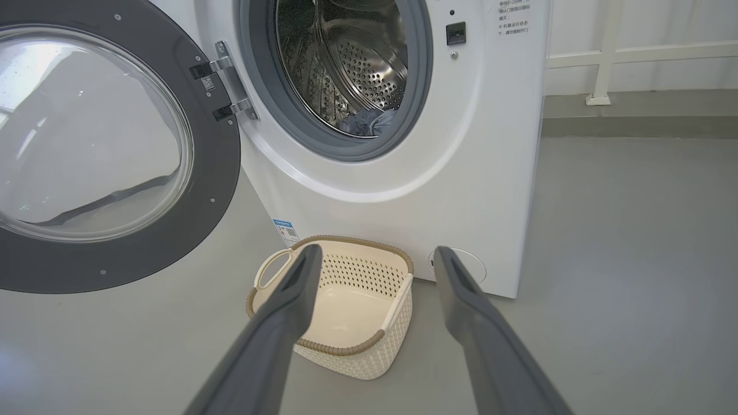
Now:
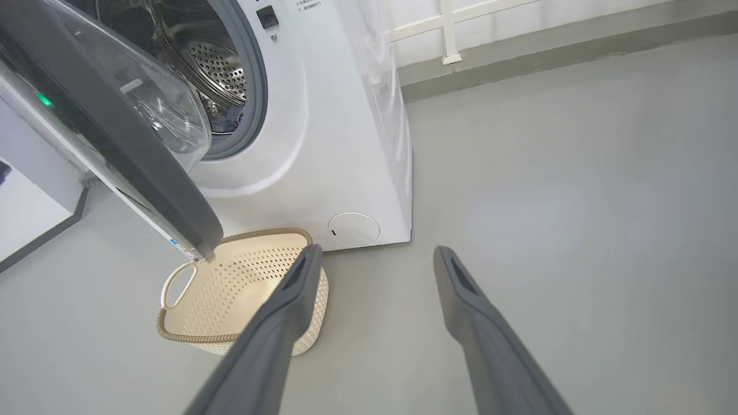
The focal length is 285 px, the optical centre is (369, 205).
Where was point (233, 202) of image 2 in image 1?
[345, 205]
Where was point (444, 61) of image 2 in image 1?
[588, 101]
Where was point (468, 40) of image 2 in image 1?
[621, 83]
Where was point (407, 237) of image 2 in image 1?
[513, 294]
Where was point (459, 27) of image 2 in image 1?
[617, 69]
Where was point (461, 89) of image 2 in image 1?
[600, 136]
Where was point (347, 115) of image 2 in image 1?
[506, 152]
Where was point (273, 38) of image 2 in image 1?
[453, 56]
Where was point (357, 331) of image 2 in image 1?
[437, 380]
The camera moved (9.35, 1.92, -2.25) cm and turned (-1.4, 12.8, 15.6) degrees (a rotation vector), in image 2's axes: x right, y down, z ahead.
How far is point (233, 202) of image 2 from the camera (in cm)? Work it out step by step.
Match in image 1: (345, 205)
Lens distortion: small
With the camera's turn undone = (345, 205) rotated by (1.4, -12.8, -15.6) degrees = (279, 214)
Parallax in x = 279 - 233 = 46 px
Pixels from centre = 279 - 369 = -90 px
Depth = (focal length * move right - pixels from centre * move ahead) / parallax = (285 * 9.35 - (-90) * (-2.25)) / 46 = (2664.75 - 202.5) / 46 = 2462.25 / 46 = 53.5 cm
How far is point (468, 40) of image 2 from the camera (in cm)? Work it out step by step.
Match in image 1: (621, 83)
Lens distortion: too large to triangulate
Depth by eye ≈ 102.1 cm
